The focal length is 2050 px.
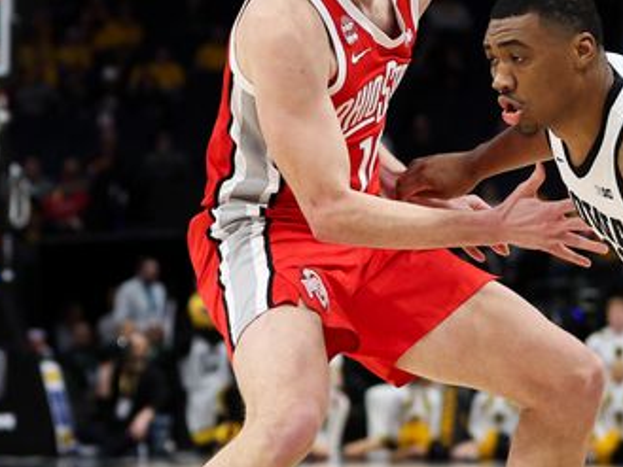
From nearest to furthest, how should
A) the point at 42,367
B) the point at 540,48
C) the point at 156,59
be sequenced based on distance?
1. the point at 540,48
2. the point at 42,367
3. the point at 156,59

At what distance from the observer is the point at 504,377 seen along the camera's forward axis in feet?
14.7

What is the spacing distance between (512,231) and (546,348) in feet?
1.69

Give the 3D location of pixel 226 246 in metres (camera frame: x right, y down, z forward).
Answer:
(-0.19, 0.03, 4.59)

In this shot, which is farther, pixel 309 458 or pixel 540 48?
pixel 309 458

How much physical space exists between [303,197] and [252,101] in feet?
1.07

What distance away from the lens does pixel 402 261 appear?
4558 mm

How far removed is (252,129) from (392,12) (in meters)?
0.43

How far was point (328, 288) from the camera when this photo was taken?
449cm

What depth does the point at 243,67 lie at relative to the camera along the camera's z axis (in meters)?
4.43

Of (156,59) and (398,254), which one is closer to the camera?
(398,254)

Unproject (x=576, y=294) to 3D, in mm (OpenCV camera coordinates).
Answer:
(2298, 524, 17720)

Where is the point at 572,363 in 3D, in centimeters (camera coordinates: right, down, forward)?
(57, 29, 448)

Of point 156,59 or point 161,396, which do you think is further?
point 156,59

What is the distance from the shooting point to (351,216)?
4.23 m

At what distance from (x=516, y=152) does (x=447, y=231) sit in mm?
537

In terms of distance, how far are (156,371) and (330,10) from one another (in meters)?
12.9

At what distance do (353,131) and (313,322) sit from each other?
46 centimetres

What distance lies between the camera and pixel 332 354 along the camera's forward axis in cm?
451

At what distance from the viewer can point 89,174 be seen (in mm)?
21582

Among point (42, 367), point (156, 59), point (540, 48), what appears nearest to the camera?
point (540, 48)

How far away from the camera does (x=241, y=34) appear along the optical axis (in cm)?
441

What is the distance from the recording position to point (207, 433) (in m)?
17.2
